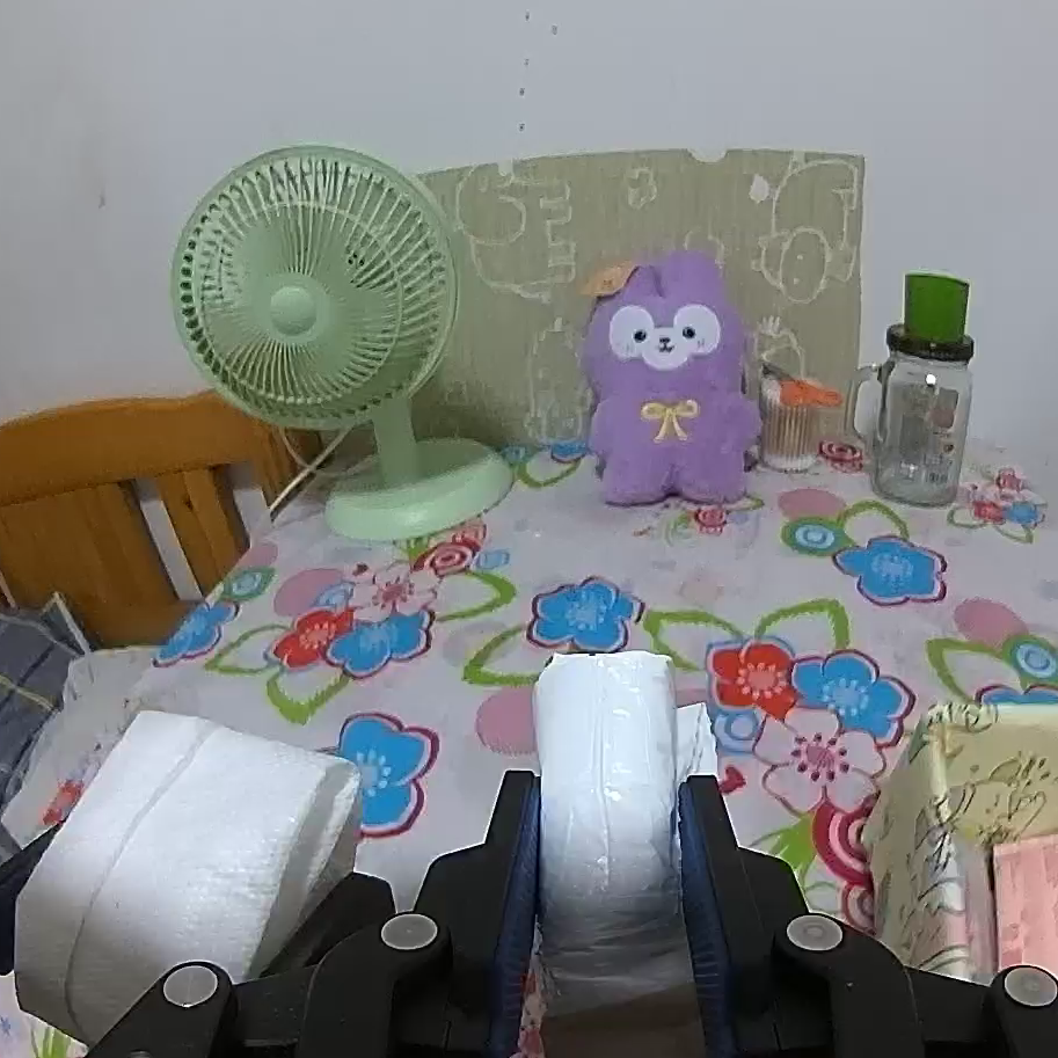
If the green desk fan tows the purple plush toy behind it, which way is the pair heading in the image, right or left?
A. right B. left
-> B. left
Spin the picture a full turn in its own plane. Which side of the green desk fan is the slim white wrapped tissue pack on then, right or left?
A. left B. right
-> B. right
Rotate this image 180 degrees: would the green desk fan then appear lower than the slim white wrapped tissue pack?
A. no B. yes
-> B. yes
